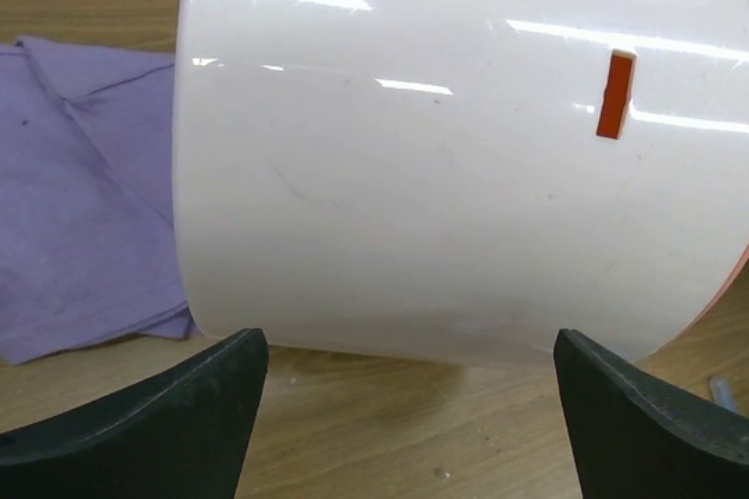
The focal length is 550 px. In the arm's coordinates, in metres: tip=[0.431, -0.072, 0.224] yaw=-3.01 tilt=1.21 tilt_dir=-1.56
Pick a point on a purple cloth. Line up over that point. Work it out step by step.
Purple cloth: pixel (82, 270)
Where the gripper would land: (326, 405)
Gap right in the picture ~ -0.135 m
Gap up in the picture ~ 0.063 m
Picture right, in the arm's axes = (cos(yaw), sin(yaw)) = (cos(-3.01), sin(-3.01)) = (-0.991, -0.131)
Picture up, in the arm's axes = (-sin(yaw), cos(yaw)) = (0.131, -0.991)
Move = gap right * picture right + gap up * picture up = -0.135 * (-0.991, -0.131) + 0.063 * (0.131, -0.991) = (0.142, -0.045) m
New position = tip + move = (0.431, -0.072) + (0.142, -0.045) = (0.573, -0.117) m
Distance to move = sqrt(0.142**2 + (-0.045)**2) = 0.149 m
Lined up before moving (within 0.02 m)? 0.149 >= 0.02, so no
